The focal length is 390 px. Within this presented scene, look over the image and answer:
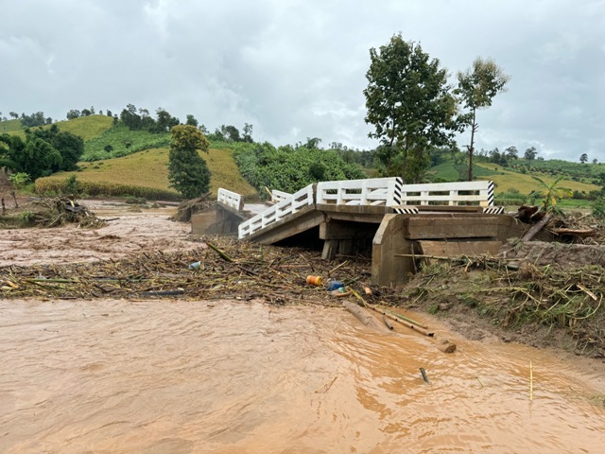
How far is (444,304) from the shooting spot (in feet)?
23.9

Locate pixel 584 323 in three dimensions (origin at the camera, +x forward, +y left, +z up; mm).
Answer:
(5496, -3945, -1341)

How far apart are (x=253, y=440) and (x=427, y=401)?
189 cm

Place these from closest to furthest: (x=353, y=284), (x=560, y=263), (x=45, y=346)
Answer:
(x=45, y=346)
(x=560, y=263)
(x=353, y=284)

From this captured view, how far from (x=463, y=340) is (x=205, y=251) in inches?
348

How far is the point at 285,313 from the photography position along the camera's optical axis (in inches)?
281

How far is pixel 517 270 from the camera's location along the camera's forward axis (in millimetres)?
6938

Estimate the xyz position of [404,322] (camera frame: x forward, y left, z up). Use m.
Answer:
(6.52, -1.68, -1.57)

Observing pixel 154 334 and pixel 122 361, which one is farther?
pixel 154 334

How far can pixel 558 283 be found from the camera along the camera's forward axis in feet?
20.3

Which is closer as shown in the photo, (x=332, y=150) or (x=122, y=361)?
(x=122, y=361)

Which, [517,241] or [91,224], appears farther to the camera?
[91,224]

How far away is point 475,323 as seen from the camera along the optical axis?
654 cm

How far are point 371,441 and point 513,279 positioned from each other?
4.68 metres

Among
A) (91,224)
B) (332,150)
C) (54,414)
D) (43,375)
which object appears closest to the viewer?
(54,414)

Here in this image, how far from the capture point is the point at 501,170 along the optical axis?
6900cm

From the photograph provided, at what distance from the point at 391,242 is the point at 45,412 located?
6.90 metres

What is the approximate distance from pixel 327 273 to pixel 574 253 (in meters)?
5.38

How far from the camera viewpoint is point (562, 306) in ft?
18.9

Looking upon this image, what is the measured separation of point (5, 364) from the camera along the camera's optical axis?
15.7ft

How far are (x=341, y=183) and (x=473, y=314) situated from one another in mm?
5429

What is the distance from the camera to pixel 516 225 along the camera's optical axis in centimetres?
1015

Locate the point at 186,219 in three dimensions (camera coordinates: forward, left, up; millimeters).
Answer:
(24719, 7281, 446)
